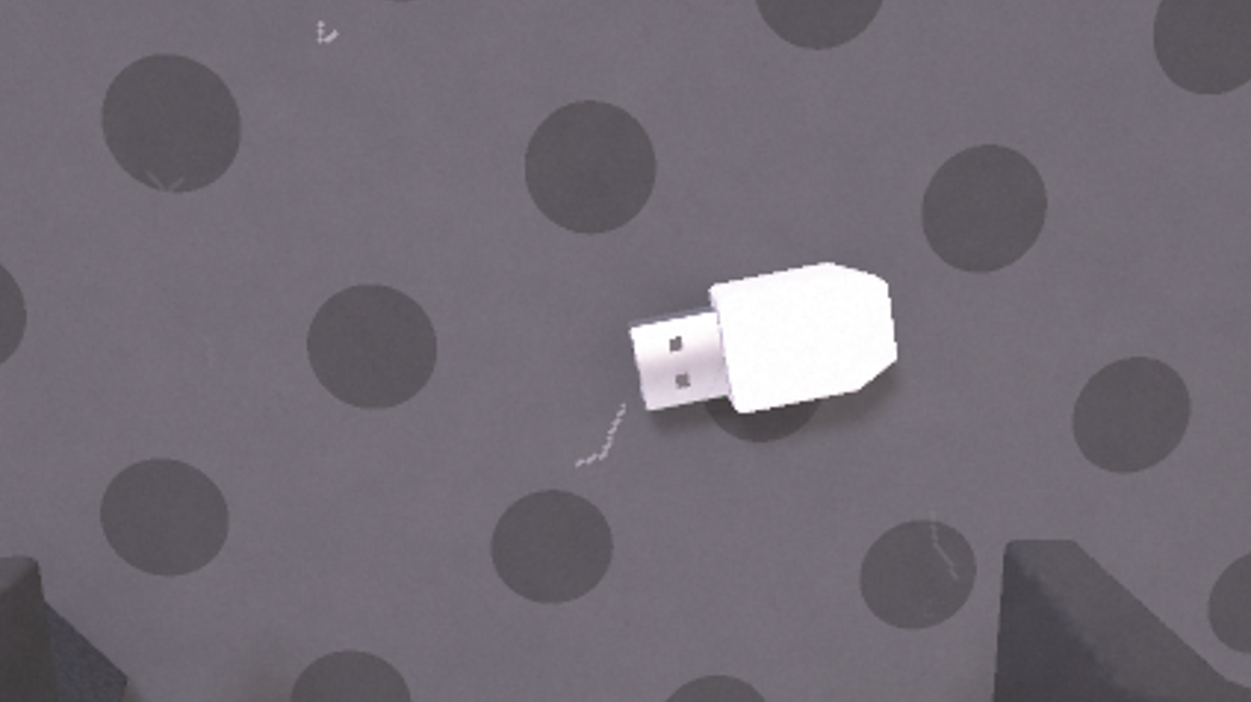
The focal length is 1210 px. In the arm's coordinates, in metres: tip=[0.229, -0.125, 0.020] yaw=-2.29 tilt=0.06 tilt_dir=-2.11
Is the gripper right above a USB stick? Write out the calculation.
USB stick: pixel (768, 340)
Where the gripper would land: (530, 492)
Offset right in the picture ≈ 0.032 m
Offset up in the picture ≈ 0.024 m
Picture right, in the arm's axes = (cos(yaw), sin(yaw)) = (cos(-2.29), sin(-2.29)) = (-0.659, -0.752)
Picture up, in the arm's axes = (-sin(yaw), cos(yaw)) = (0.752, -0.659)
Move = offset right × picture right + offset up × picture up = 0.032 × (-0.659, -0.752) + 0.024 × (0.752, -0.659) = (-0.003, -0.040) m
Goal = tip + move = (0.229, -0.125) + (-0.003, -0.040) = (0.226, -0.165) m
Distance to move = √((-0.003)² + (-0.040)²) = 0.040 m
Lined up (within 0.02 m)? 0.040 ≥ 0.02, so no
